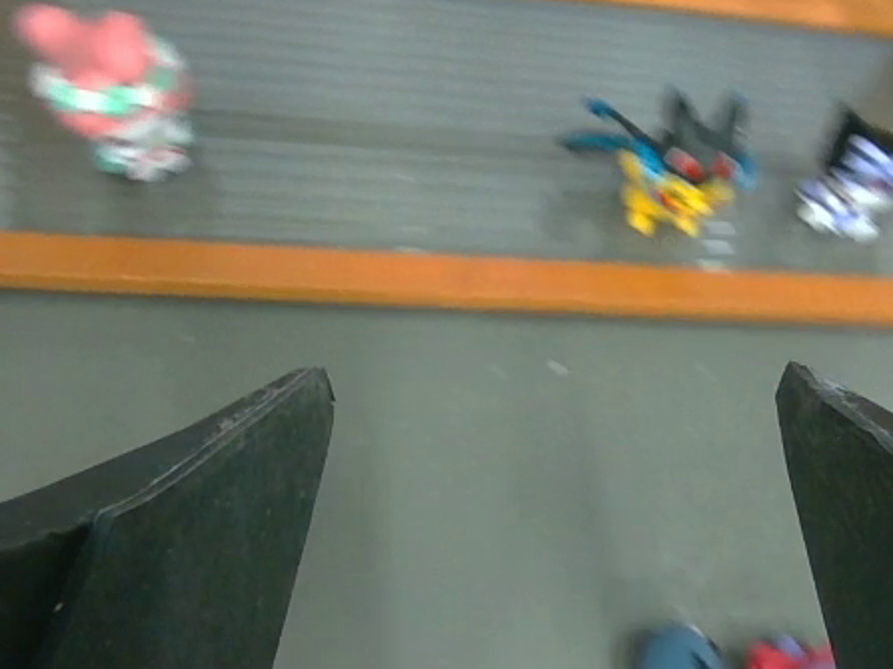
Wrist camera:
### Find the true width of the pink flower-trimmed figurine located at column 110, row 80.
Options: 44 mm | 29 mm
44 mm

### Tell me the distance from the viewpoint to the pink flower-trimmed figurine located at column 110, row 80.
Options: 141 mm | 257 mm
257 mm

